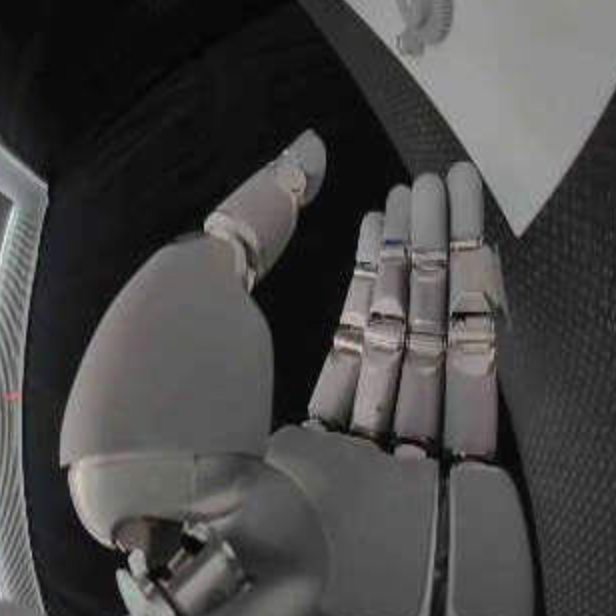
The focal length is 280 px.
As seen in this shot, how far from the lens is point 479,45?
0.12 meters

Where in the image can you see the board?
[579,93]

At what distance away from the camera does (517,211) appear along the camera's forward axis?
16.1cm

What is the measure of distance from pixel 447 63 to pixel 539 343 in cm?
19.6

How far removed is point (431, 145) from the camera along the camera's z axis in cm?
26.3

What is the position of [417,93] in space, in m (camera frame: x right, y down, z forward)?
(0.118, -0.178, 0.240)

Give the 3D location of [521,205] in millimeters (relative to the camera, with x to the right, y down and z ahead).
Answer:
(151, -54, 154)

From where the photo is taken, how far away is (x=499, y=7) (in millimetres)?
93

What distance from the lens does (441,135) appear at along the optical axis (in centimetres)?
23.2

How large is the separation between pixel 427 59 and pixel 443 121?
5.0 cm

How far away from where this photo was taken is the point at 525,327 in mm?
199

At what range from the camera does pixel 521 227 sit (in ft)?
0.53

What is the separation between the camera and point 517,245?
0.590ft
